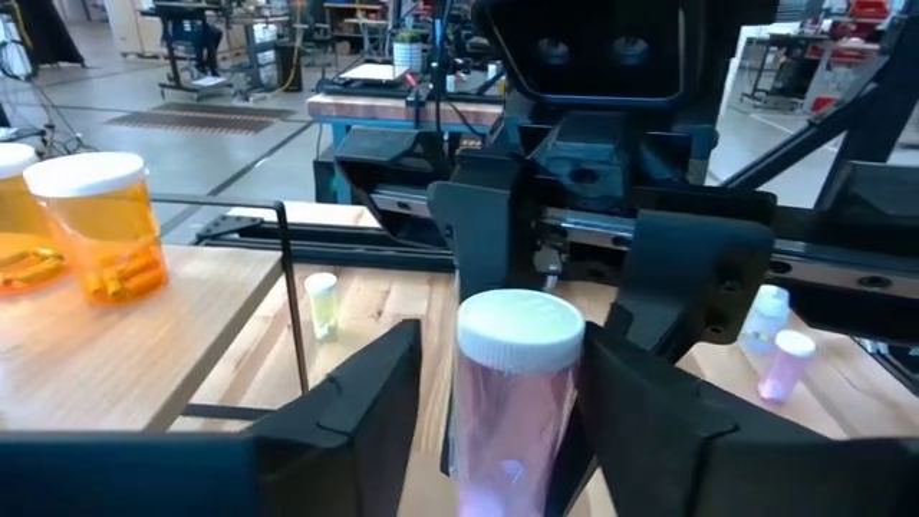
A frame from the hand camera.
Input: you're the gripper. is the pink bottle at (506, 430) less than 1.3in from your fingertips? (Y/N)
Output: Y
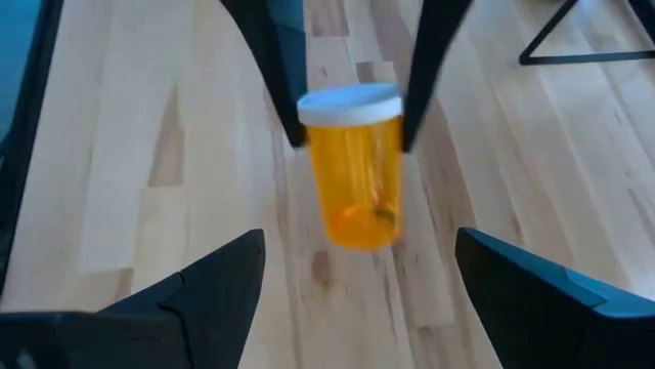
Input: you're the gripper. is the orange medicine bottle at (352, 179) less than 3in from your fingertips? (Y/N)
Output: Y
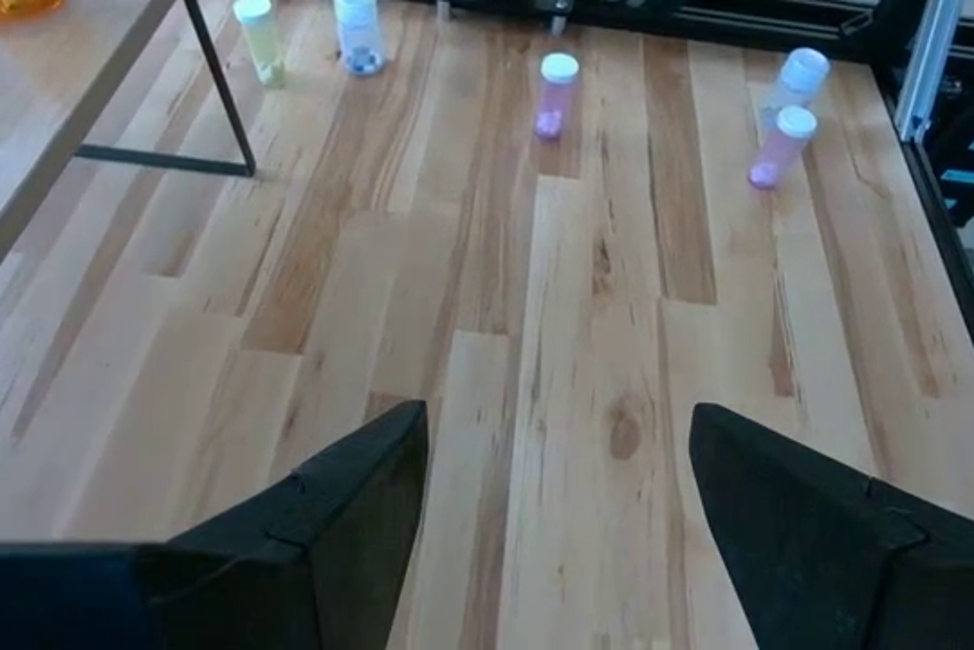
Input: you're the gripper. is the little bottles at (554, 94) less than 9in from your fingertips? (Y/N)
Output: N
